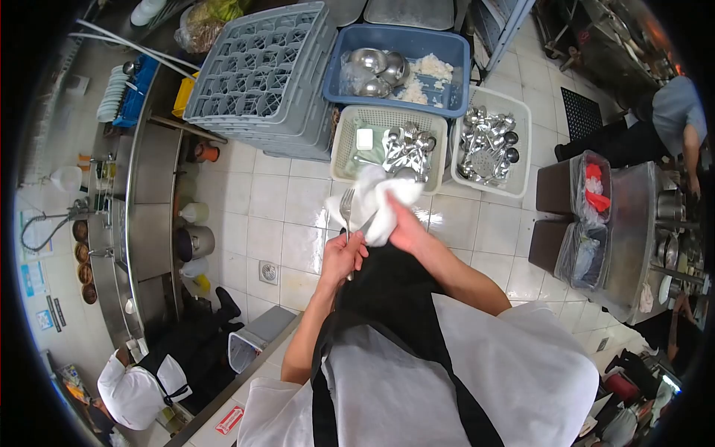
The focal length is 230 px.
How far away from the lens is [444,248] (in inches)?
17.63

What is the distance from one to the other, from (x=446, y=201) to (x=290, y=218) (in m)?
1.001

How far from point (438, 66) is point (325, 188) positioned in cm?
95.4

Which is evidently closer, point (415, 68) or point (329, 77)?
point (329, 77)

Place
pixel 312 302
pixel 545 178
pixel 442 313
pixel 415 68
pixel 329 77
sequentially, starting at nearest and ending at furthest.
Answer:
pixel 442 313, pixel 312 302, pixel 329 77, pixel 415 68, pixel 545 178

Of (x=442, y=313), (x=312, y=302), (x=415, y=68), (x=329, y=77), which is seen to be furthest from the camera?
(x=415, y=68)

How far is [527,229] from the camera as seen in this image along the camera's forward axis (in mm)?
1237

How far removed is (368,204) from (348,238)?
90 mm

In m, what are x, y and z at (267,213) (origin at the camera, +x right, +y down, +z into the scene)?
(-0.704, -0.052, 1.513)

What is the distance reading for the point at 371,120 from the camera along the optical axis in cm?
86.0

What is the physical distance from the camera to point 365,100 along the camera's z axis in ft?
2.461

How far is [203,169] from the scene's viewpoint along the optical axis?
5.199 ft

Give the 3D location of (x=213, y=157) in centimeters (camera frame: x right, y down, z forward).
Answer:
(-126.4, -51.5, 152.8)

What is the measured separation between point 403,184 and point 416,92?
0.590 metres

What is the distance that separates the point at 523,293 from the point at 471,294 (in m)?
1.308

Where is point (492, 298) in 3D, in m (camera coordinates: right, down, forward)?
(0.238, 0.149, 0.377)

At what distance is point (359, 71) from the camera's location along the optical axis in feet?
2.410

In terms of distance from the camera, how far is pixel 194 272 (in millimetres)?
1427

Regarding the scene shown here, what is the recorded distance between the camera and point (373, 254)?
2.210 ft

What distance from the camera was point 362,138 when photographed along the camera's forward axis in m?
0.853

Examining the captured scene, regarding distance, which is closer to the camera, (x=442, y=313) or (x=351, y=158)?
(x=442, y=313)

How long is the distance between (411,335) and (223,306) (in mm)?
1965

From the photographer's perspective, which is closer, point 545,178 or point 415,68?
point 415,68
